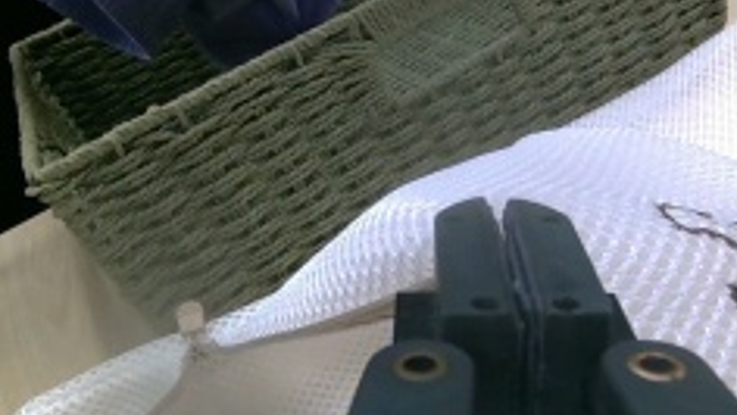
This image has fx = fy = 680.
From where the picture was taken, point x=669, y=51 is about 15 inches away.
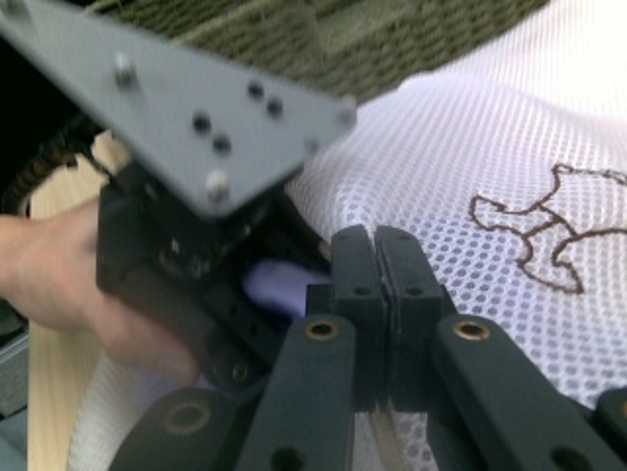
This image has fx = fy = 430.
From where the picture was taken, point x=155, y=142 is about 4 inches away.
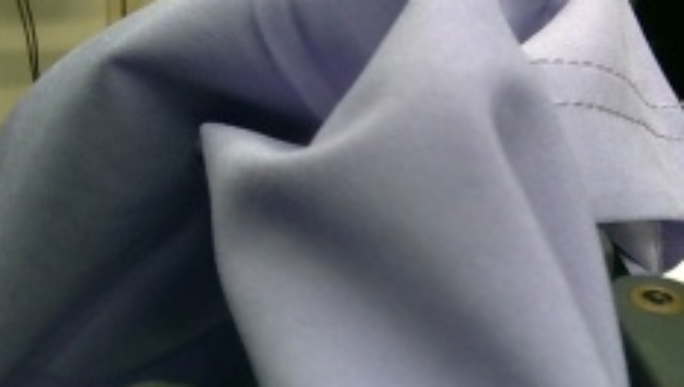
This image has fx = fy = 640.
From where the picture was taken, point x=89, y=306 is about 4 inches away.
